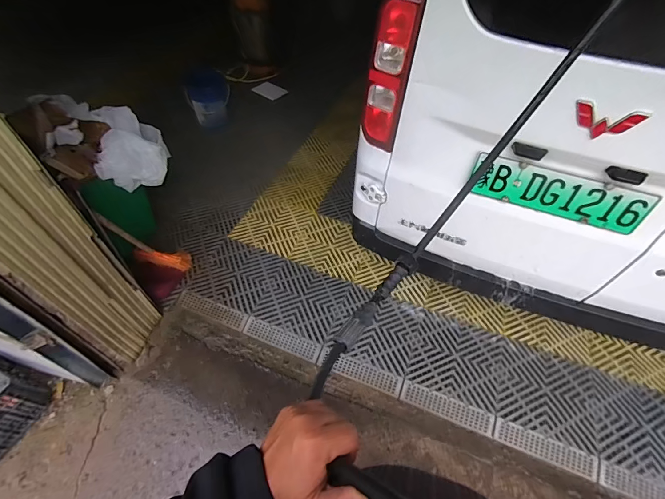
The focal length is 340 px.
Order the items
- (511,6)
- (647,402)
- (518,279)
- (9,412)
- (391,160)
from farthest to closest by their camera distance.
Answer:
(9,412), (647,402), (518,279), (391,160), (511,6)

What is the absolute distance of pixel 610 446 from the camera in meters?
1.25

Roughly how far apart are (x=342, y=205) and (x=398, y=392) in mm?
1099

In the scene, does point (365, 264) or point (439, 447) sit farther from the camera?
point (365, 264)

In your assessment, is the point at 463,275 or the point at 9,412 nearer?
the point at 463,275

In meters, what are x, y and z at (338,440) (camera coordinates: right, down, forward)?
(0.005, 0.177, 0.312)

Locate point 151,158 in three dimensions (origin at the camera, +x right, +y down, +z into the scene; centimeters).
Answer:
(-81.1, -41.0, 150.8)

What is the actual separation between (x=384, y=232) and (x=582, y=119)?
70.0 cm

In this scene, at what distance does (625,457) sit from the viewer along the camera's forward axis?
1.23m

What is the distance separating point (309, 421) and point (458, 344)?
1.38 m

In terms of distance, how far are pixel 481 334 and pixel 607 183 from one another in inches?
35.08

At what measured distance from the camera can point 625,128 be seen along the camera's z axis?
2.524ft

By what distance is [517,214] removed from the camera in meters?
1.03

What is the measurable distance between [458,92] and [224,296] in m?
1.40

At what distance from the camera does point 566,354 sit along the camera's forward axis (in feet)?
4.88

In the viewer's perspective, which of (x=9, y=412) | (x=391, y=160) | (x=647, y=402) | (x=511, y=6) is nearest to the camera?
(x=511, y=6)

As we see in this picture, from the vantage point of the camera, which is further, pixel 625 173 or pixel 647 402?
pixel 647 402

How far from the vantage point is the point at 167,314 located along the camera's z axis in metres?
1.72

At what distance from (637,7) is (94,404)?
2.30 meters

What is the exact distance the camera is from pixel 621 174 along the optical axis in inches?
33.12

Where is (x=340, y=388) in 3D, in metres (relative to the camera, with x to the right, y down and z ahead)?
(0.033, 0.596, 1.443)

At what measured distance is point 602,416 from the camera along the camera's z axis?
52.03 inches

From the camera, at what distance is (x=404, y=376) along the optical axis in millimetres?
1452
